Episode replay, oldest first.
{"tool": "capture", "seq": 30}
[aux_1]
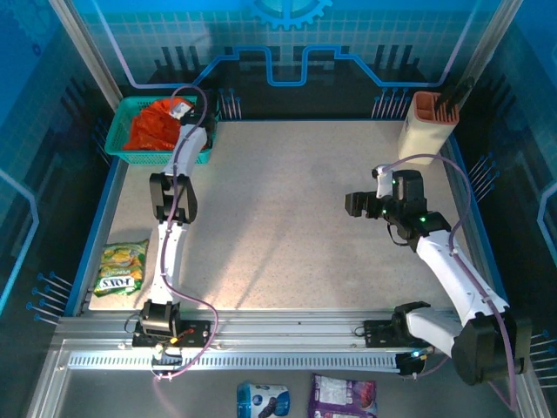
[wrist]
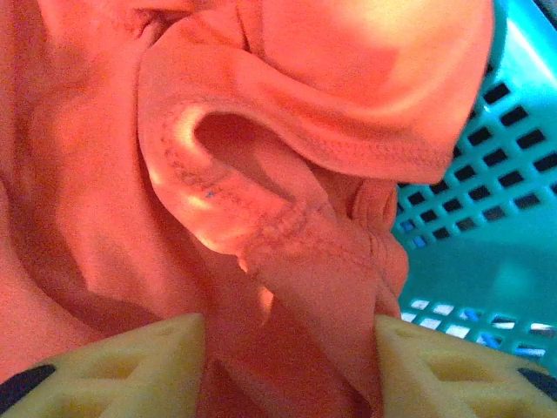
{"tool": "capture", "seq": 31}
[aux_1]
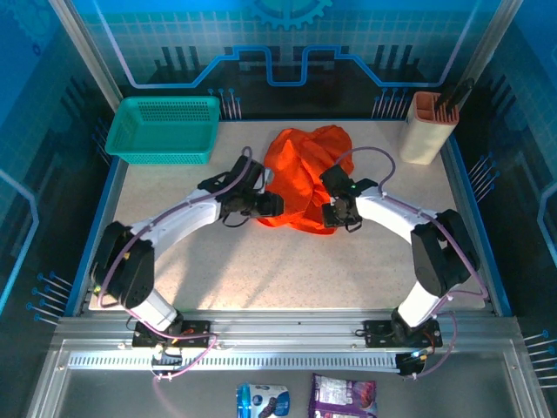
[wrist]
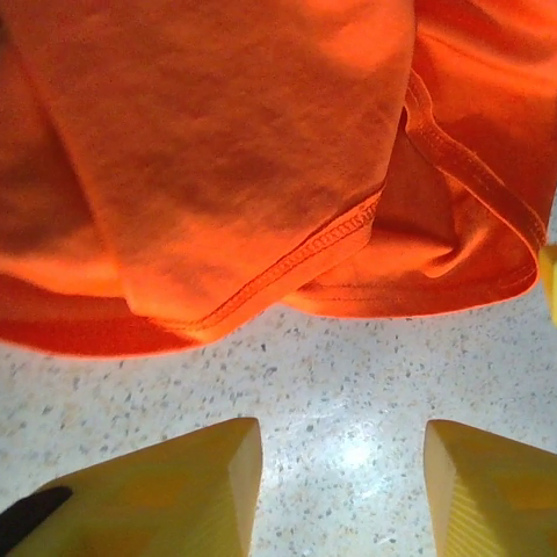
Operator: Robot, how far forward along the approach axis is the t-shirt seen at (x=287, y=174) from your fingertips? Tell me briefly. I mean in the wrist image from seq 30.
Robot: The t-shirt seen at (x=287, y=174) is 2.6cm ahead.
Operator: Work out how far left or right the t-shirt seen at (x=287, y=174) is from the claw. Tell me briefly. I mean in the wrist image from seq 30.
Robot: 0.1cm right to line up with the t-shirt seen at (x=287, y=174).
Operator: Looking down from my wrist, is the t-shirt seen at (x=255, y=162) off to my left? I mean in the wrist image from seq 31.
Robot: yep
